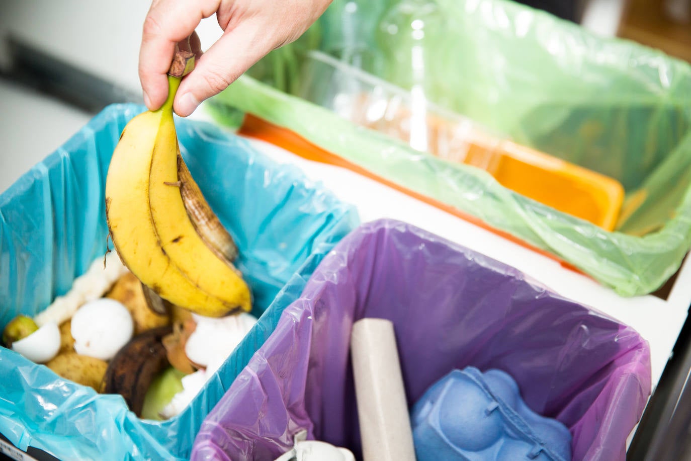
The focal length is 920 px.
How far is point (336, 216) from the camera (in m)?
0.706
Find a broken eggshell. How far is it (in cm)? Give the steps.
Location: (217, 337)
Edges: (187, 355), (253, 316)
Size in the image = √((253 − 187)² + (355 − 316)²) = 77 px
Real size ≈ 6.0 cm
Distance = focal length × real size / size in the image = 920 × 6.0 / 77 = 71.7 cm
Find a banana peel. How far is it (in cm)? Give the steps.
Location: (170, 217)
Edges: (137, 118), (203, 314)
Size in the image = √((203 − 137)² + (314 − 118)²) = 207 px
Real size ≈ 15.0 cm
Distance = focal length × real size / size in the image = 920 × 15.0 / 207 = 66.7 cm
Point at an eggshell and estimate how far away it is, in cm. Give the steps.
Location: (101, 328)
Edges: (75, 348), (126, 309)
Size in the image = √((126 − 75)² + (348 − 309)²) = 64 px
Real size ≈ 5.0 cm
Distance = focal length × real size / size in the image = 920 × 5.0 / 64 = 71.9 cm
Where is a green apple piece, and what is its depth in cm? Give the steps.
Location: (161, 392)
Edges: (144, 418), (176, 370)
Size in the image = √((176 − 144)² + (418 − 370)²) = 58 px
Real size ≈ 4.7 cm
Distance = focal length × real size / size in the image = 920 × 4.7 / 58 = 74.6 cm
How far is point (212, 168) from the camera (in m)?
0.756
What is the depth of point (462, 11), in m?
0.950
